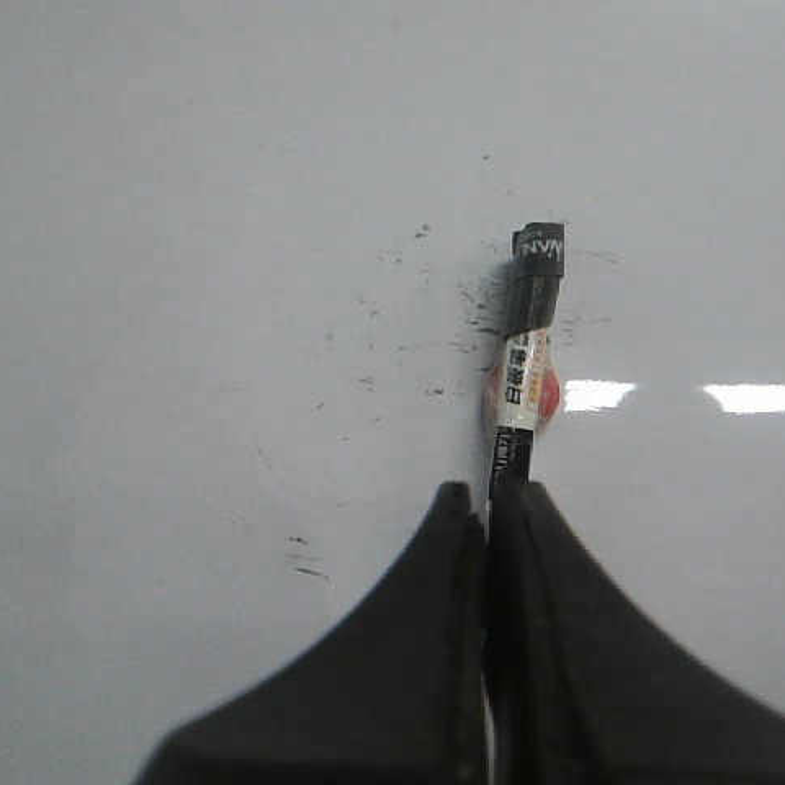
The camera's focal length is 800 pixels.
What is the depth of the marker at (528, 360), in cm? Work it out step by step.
Actual span ~ 1.8 cm
Endpoints: (503, 358), (549, 363)
Span in the image = sqrt((549 - 503)**2 + (363 - 358)**2) = 46 px
Depth = focal length * actual span / span in the image = 800 * 1.8 / 46 = 31.3 cm
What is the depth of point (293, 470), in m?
0.329
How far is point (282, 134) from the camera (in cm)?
34.2
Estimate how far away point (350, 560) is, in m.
0.328
